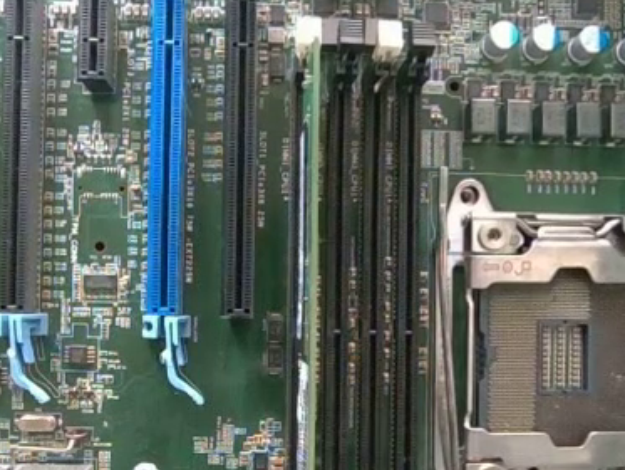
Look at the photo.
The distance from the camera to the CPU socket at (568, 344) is 0.195m.
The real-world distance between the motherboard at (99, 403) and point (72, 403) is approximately 0.008m.
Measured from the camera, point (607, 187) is 0.204m away.
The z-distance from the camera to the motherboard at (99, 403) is 0.182m.
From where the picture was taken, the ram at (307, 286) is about 0.169m away.
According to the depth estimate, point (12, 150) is 0.183m from the camera.
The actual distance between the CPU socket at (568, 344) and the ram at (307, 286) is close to 0.083m.
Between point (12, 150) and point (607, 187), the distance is 0.173m.
